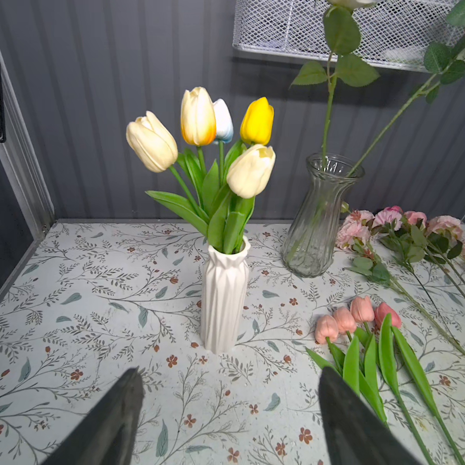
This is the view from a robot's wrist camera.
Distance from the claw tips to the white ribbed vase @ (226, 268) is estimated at 210 mm.
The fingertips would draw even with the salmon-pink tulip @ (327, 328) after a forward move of 239 mm.
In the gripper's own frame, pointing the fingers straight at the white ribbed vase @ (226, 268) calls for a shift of 2 mm to the left and 86 mm down.
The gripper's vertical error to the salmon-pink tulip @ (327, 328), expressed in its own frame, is 223 mm down.
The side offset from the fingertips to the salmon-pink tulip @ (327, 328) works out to 156 mm to the right.
